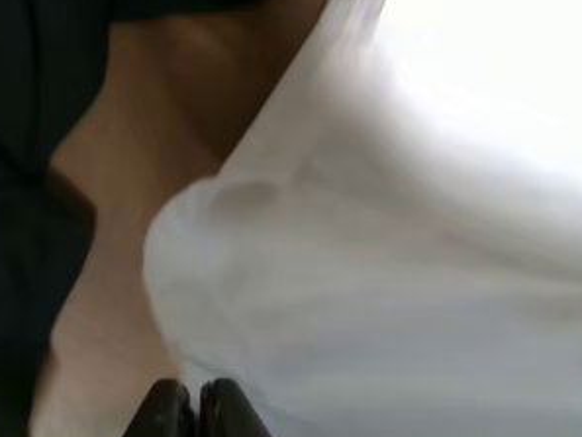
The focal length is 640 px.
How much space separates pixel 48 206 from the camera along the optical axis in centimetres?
30.2

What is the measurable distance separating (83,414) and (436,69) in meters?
0.27

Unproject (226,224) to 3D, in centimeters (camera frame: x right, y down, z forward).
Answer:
(-3.6, 0.3, 34.5)

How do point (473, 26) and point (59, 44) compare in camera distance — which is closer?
point (59, 44)

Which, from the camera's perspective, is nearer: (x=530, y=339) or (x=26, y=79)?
(x=26, y=79)

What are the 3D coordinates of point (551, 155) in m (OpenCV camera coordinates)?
(0.151, -0.038, 0.399)

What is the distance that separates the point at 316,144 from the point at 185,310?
118 millimetres

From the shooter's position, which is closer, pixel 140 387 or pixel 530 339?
pixel 140 387

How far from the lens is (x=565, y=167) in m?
0.40

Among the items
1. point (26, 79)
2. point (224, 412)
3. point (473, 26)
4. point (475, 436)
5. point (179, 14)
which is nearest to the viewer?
point (224, 412)

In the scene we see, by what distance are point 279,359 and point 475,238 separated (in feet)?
0.43

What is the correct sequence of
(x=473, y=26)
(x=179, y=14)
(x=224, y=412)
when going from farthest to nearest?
(x=473, y=26) > (x=179, y=14) > (x=224, y=412)

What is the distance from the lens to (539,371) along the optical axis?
38.1 centimetres

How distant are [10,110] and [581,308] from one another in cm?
33.5

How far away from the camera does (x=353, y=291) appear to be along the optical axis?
1.172ft

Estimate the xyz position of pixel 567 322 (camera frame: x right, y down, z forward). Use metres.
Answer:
(0.153, 0.058, 0.388)

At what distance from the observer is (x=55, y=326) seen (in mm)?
317

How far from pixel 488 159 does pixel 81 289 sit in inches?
9.55

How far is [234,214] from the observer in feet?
1.14

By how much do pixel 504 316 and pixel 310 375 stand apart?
11.6cm

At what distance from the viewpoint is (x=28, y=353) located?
0.971 feet

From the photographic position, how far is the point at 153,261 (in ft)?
1.10

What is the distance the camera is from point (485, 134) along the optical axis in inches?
15.32
